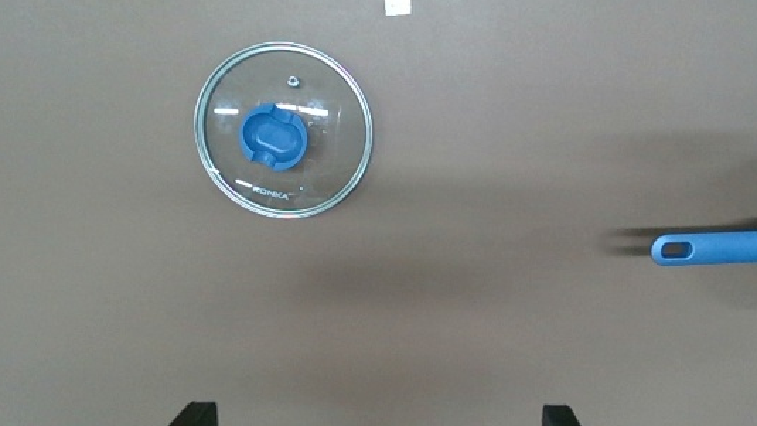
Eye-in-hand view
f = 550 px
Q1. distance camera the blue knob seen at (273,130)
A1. 492 millimetres

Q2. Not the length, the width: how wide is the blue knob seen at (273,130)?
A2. 61 millimetres

